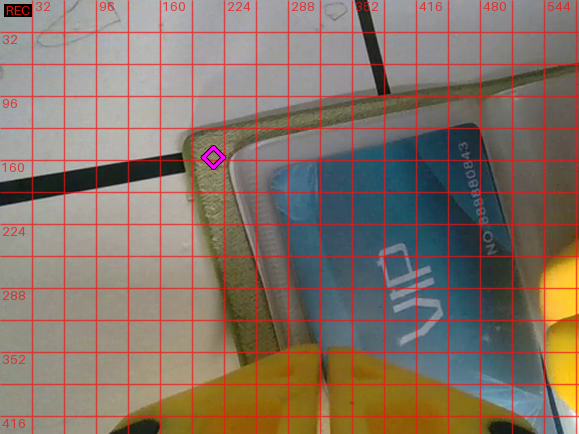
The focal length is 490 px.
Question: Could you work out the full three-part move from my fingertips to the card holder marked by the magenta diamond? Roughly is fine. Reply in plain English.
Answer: To get to the card holder marked by the magenta diamond: 22 mm to the left, 35 mm up and 21 mm forward.

